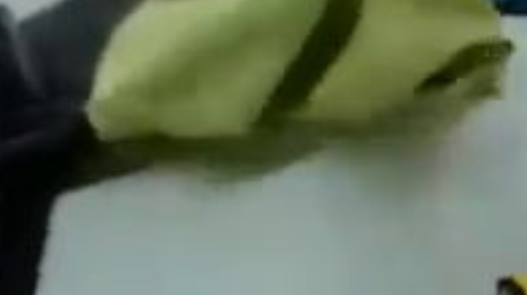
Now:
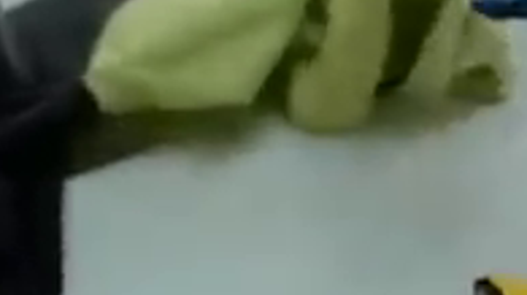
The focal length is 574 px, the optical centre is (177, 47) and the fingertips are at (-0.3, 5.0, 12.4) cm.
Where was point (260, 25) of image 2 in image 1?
[262, 31]
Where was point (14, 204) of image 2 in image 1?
[1, 212]
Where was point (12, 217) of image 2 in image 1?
out of view
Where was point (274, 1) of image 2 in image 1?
[276, 6]
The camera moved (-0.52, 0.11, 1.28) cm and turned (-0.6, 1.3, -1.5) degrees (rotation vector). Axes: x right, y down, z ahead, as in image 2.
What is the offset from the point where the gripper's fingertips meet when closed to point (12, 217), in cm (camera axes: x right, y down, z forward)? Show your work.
Same point in image 1: out of view, so can't triangulate
Depth ≈ 21.7 cm
Right of the camera ≈ -6.6 cm
Down from the camera ≈ 6.8 cm
From the fingertips = (right, down, depth) - fingertips = (-6.6, 6.8, 21.7) - (-0.3, 5.0, 12.4) = (-6.3, 1.8, 9.3) cm
Between the fingers? no
